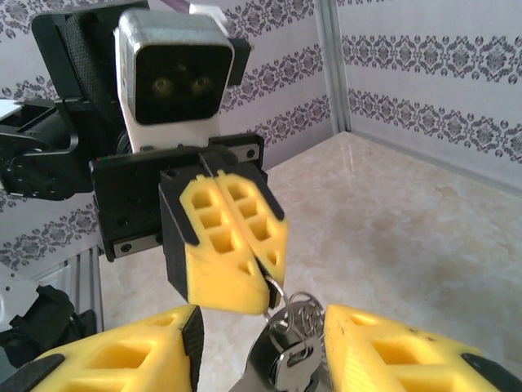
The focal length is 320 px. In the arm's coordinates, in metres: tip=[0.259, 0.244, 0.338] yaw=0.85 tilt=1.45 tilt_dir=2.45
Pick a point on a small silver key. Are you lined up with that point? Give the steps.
Small silver key: pixel (287, 366)
Going straight down, the gripper lands: below the picture
Error right in the picture ≈ -0.002 m
Error up in the picture ≈ 0.011 m
Picture right, in the arm's axes = (cos(yaw), sin(yaw)) = (cos(0.85), sin(0.85)) = (0.660, 0.751)
Picture up, in the arm's axes = (-sin(yaw), cos(yaw)) = (-0.751, 0.660)
Move = error right * picture right + error up * picture up = -0.002 * (0.660, 0.751) + 0.011 * (-0.751, 0.660) = (-0.010, 0.006) m
New position = tip + move = (0.259, 0.244) + (-0.010, 0.006) = (0.249, 0.250) m
Distance to move = sqrt((-0.010)^2 + 0.006^2) = 0.012 m
Lined up (within 0.02 m)? 0.012 < 0.02, so yes
